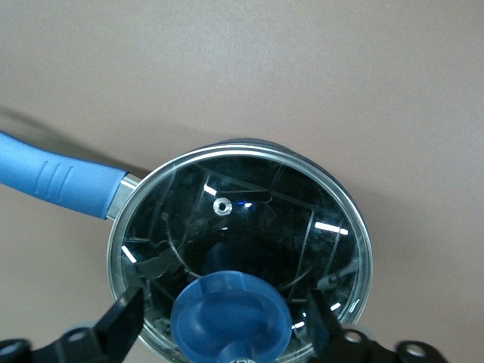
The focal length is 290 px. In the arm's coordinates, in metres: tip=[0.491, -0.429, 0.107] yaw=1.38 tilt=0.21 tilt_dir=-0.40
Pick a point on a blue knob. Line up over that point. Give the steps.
Blue knob: pixel (230, 314)
Spot straight below the gripper: (225, 295)
Offset right in the image ≈ 0.004 m
Offset up in the image ≈ 0.001 m
Image right, in the arm's axes = (cos(yaw), sin(yaw)) = (cos(1.38), sin(1.38)) = (0.190, 0.982)
Image up, in the arm's axes = (-sin(yaw), cos(yaw)) = (-0.982, 0.190)
Move = offset right * image right + offset up * image up = 0.004 * (0.190, 0.982) + 0.001 * (-0.982, 0.190) = (0.000, 0.004) m
New position = tip + move = (0.491, -0.429) + (0.000, 0.004) = (0.491, -0.425) m
Distance to move = sqrt(0.000^2 + 0.004^2) = 0.004 m
Lined up to begin with (within 0.02 m)? 0.004 < 0.02, so yes
